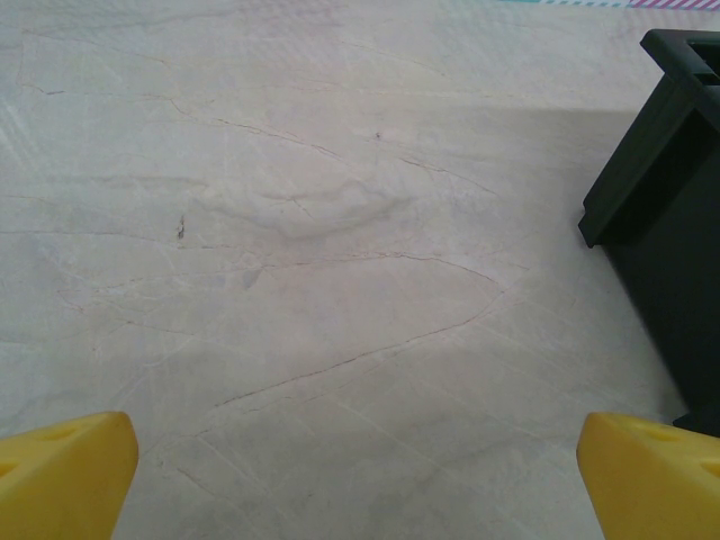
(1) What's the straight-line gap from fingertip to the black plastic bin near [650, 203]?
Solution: 0.145 meters
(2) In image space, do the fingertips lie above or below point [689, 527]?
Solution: above
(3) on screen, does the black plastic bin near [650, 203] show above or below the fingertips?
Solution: above
